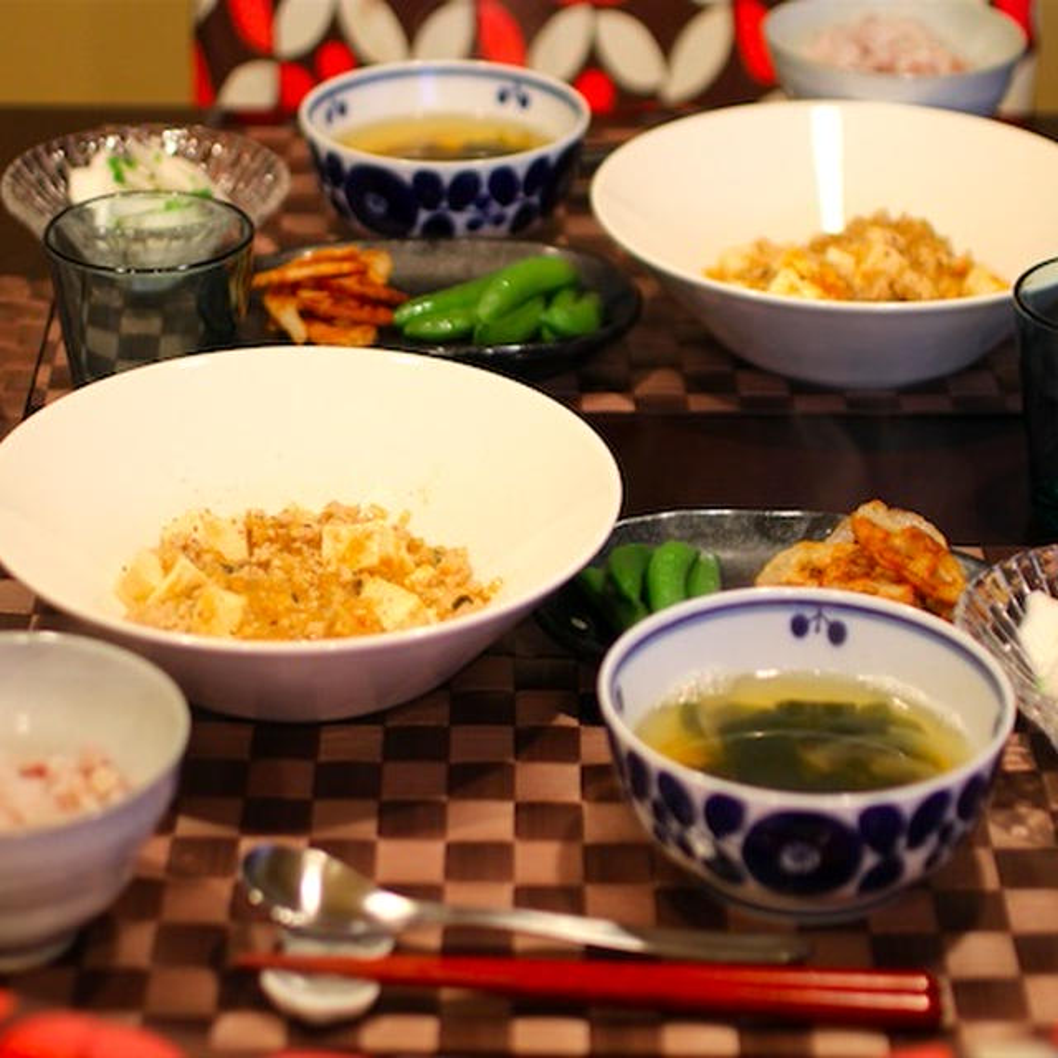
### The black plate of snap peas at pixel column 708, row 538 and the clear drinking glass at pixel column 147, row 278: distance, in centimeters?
I get 27.5 centimeters.

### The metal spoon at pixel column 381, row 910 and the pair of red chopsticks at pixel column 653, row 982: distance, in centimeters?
I get 9.5 centimeters.

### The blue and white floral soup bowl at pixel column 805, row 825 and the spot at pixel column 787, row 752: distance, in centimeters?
I get 7.1 centimeters.

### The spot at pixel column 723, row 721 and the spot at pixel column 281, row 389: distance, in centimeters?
I get 28.6 centimeters.

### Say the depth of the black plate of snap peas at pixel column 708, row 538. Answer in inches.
I'd estimate 49.1 inches.

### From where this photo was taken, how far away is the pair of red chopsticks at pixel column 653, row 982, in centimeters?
Depth: 100.9 centimeters.

